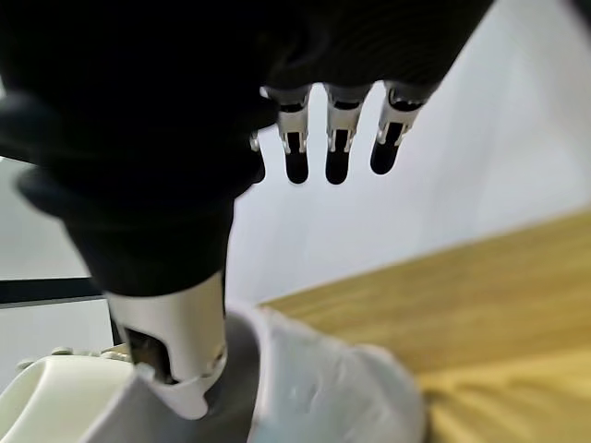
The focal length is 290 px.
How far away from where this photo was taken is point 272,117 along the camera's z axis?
0.07 meters

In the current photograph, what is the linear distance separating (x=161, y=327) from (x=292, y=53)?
0.218 ft

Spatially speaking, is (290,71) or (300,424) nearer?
(290,71)

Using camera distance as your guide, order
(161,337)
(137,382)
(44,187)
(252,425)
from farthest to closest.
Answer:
(137,382), (252,425), (161,337), (44,187)

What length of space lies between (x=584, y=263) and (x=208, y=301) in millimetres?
159

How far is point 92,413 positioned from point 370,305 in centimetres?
16.0

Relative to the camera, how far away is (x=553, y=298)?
0.411 ft

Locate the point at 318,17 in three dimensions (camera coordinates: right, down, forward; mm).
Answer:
(7, -46, 61)

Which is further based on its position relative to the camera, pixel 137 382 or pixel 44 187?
pixel 137 382

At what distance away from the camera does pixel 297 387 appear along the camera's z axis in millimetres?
109

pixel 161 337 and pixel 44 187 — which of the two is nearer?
pixel 44 187

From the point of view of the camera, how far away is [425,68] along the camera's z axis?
0.06 metres

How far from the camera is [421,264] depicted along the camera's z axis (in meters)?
0.13

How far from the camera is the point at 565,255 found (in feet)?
0.43

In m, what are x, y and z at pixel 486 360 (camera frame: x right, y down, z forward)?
(0.093, 0.057, 0.133)

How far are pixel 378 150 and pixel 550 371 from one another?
12.6cm

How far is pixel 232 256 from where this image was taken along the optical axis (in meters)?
0.38

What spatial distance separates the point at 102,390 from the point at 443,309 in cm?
18.4

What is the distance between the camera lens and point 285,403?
103mm

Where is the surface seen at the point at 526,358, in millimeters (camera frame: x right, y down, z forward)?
(104, 53, 123)

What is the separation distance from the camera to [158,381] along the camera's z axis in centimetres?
6.7

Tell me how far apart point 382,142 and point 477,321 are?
0.326 ft

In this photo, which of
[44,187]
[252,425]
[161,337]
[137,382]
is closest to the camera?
[44,187]
